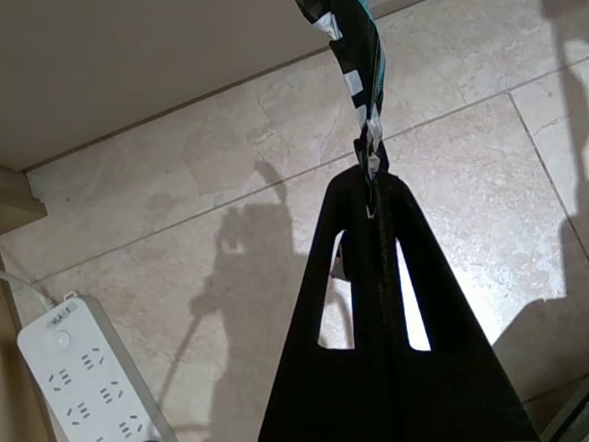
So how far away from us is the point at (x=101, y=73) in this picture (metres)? roughly 0.498 metres
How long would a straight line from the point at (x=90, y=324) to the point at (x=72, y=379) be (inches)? roughly 2.4 inches
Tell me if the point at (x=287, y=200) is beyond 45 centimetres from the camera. yes
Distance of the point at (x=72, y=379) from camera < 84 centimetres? yes
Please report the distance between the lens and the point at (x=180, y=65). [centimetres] roughly 53.8 centimetres
